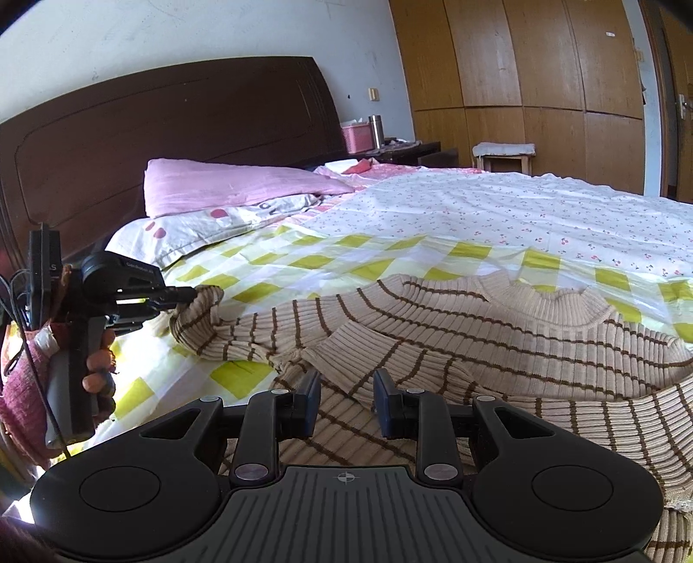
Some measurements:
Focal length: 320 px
Operator: How far do you reckon the pink pillow at (234, 188) is from the dark wooden headboard at (173, 143)?
a. 12.9 inches
b. 21.8 inches
Robot: a. 12.9 inches
Operator: What's the depth to the pink pillow at (234, 188)?
a. 34.5 inches
b. 11.9 inches
c. 20.3 inches
Robot: a. 34.5 inches
Operator: How far off is the point at (344, 309) from the point at (353, 194)?
a. 27.1 inches
b. 12.7 inches
Robot: a. 27.1 inches
Operator: farther from camera: the dark wooden headboard at (173, 143) than the point at (83, 177)?
a. No
b. Yes
Robot: b. Yes
